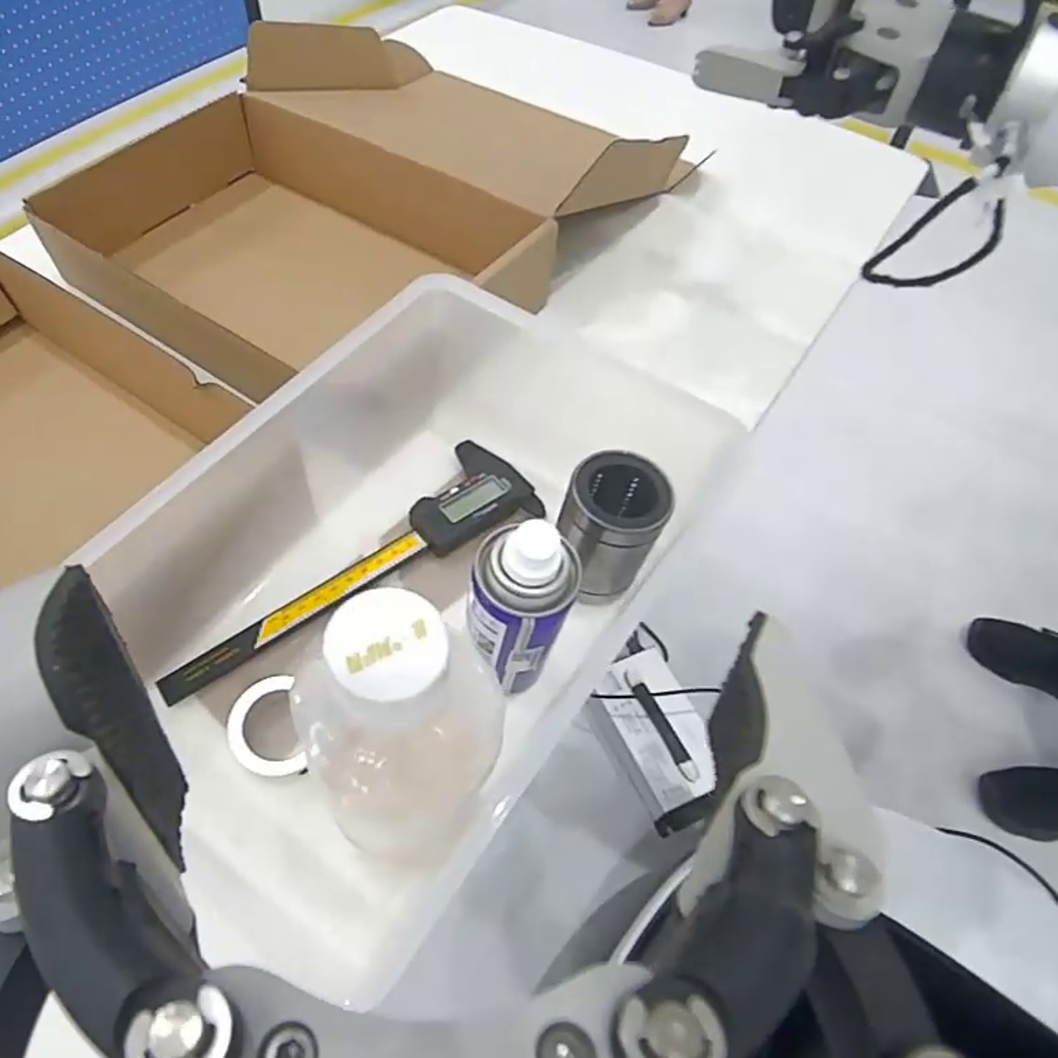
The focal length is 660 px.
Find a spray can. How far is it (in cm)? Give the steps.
Pixel: (524, 572)
Edge pixels: (472, 581), (562, 624)
Apparent span = sqrt((562 - 472)^2 + (624 - 581)^2) = 100 px
Physical span ≈ 4.1 cm
Depth = focal length * physical span / apparent span = 660 * 4.1 / 100 = 27.1 cm
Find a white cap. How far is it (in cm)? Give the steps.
Pixel: (383, 647)
Edge pixels: (323, 644), (447, 644)
Apparent span = 447 - 323 = 124 px
Physical span ≈ 2.8 cm
Depth = focal length * physical span / apparent span = 660 * 2.8 / 124 = 14.9 cm
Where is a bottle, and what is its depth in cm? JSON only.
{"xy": [395, 711], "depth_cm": 15.1}
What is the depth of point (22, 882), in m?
0.074
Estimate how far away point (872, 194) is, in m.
0.590
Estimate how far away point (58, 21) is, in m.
1.851
